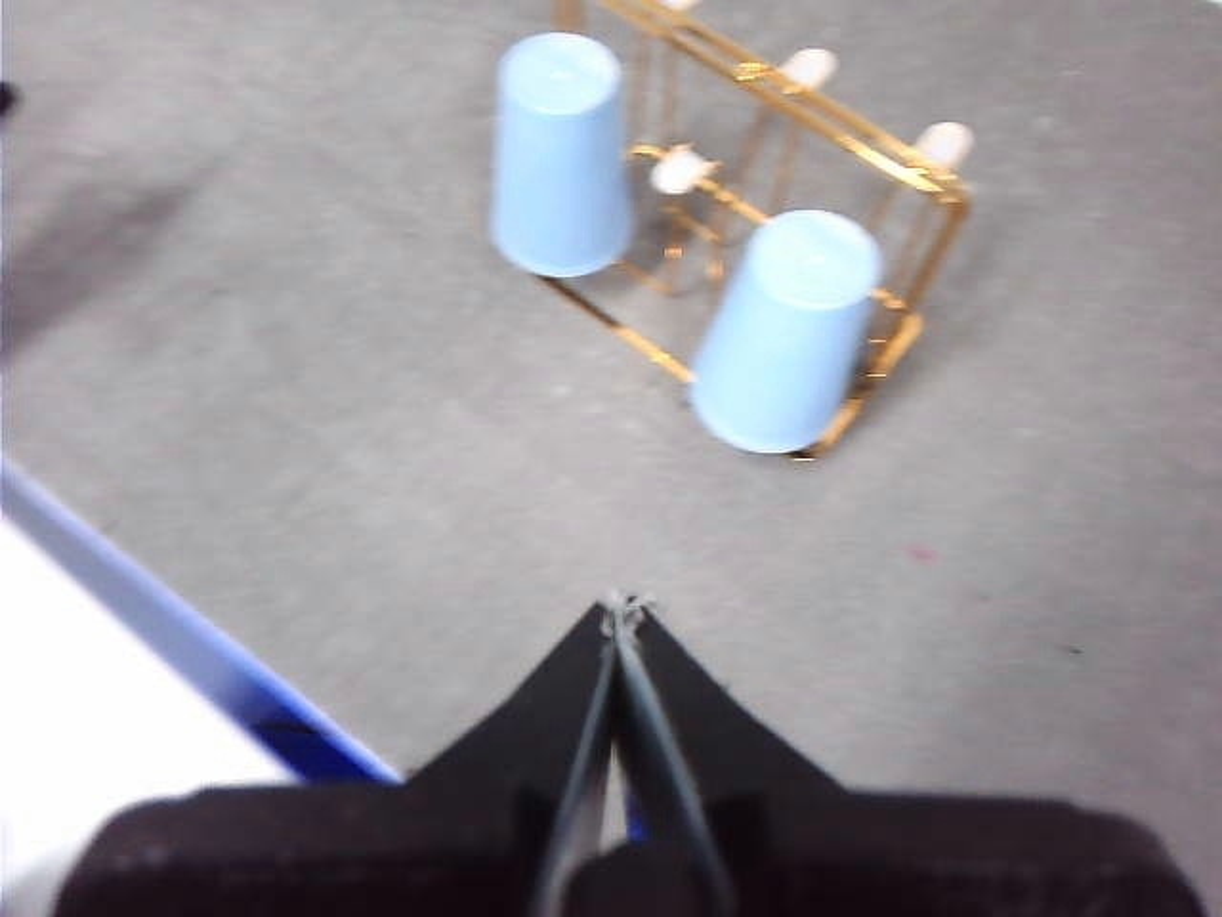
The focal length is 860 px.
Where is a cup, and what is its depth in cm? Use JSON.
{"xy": [562, 199], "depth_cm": 44.1}
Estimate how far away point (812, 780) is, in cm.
8.2
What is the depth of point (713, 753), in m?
0.086
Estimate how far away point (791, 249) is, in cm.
37.8
